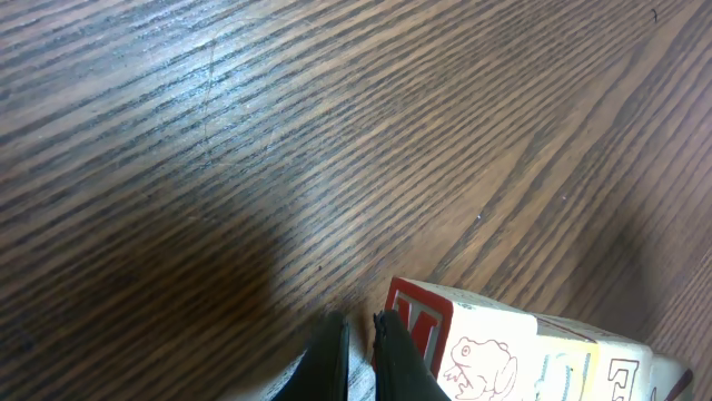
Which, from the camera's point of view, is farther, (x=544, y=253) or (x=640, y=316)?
(x=640, y=316)

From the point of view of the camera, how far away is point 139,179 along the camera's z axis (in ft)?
0.277

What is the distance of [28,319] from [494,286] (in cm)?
13.2

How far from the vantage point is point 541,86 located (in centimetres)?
13.6

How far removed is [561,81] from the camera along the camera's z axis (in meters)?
0.140

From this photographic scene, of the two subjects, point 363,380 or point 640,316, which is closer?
point 363,380

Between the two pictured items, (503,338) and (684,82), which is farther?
(684,82)

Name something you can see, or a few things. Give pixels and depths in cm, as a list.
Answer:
- red-bordered end block [422,324]: 9.1 cm

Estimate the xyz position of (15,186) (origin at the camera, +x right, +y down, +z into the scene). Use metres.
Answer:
(-0.072, -0.003, 0.075)

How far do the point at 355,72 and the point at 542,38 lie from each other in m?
0.080

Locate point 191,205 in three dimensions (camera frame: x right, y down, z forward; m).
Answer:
(-0.041, 0.001, 0.089)

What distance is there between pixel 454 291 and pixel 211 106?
3.48 inches

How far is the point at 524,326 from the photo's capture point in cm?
9.3

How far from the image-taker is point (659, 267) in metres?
0.174

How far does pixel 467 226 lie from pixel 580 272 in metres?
0.064

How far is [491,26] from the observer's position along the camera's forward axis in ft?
0.409

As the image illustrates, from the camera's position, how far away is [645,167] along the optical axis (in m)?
0.165

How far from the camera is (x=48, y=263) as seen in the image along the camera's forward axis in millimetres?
78
